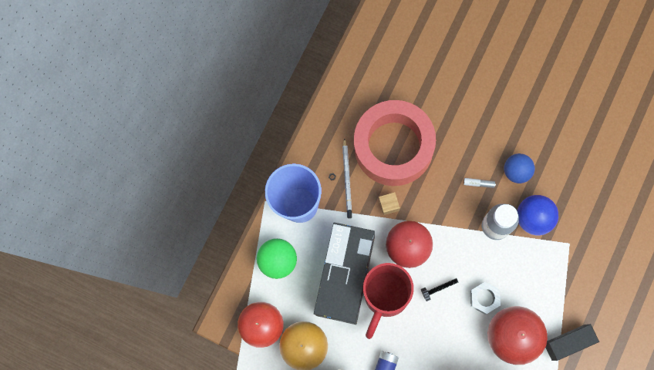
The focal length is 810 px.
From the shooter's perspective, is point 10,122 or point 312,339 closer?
point 10,122

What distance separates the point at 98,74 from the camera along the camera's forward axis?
111.4 centimetres

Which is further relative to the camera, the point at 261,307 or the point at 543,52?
the point at 543,52

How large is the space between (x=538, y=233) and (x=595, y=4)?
1.217 ft

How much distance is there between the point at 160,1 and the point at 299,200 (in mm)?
357

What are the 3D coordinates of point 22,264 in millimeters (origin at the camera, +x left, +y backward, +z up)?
(776, -2078, -204)

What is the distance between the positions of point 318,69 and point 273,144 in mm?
232

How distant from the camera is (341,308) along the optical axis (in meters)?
1.082

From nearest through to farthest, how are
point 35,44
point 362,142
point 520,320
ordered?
point 35,44, point 520,320, point 362,142

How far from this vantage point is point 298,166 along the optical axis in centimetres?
109.3

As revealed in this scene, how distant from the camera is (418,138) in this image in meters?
1.196

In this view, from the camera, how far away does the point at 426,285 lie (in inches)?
45.52

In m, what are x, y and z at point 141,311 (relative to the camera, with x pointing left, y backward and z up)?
(0.464, -2.037, -0.315)

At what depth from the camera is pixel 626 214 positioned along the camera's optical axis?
1.161 meters

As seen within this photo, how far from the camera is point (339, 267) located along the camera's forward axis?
1093mm

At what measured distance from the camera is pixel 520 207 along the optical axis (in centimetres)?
113.2

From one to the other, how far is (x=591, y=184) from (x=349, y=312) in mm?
400
